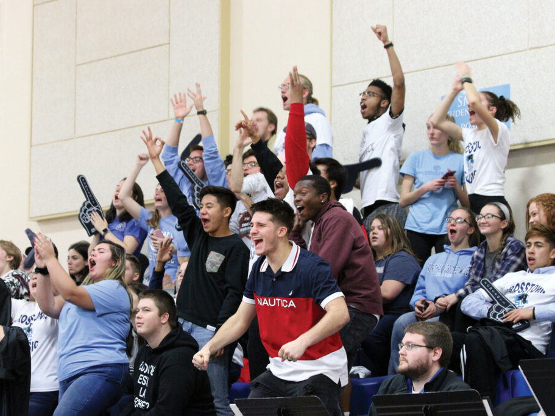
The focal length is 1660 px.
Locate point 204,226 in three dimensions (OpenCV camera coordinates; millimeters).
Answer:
(-491, 123, 11129)

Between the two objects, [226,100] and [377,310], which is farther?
[226,100]

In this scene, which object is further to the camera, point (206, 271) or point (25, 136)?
point (25, 136)

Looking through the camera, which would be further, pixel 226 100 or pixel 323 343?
pixel 226 100

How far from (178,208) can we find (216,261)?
2.21 feet

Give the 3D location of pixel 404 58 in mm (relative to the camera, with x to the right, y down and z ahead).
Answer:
(1255, -1478, 16338)

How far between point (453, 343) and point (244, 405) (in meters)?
2.98

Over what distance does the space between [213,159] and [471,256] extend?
9.21 ft

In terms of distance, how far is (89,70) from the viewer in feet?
69.6

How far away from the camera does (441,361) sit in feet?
31.3

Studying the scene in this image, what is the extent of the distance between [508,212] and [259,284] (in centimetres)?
397

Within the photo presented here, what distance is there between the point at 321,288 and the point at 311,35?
32.3 ft

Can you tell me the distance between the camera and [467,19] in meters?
15.6

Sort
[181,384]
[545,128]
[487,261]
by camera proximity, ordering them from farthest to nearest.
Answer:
[545,128] > [487,261] > [181,384]

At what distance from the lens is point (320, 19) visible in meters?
17.8

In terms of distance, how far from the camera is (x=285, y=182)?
35.6 feet

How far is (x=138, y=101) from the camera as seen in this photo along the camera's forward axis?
20222 millimetres

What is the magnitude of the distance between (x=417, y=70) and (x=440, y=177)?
2319mm

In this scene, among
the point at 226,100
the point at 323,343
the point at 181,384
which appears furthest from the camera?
the point at 226,100

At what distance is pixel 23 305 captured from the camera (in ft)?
41.7

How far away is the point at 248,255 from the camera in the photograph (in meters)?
10.9

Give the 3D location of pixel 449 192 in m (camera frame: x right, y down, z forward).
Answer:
(1.46, -0.13, 14.07)

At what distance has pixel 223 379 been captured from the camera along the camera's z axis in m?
10.4
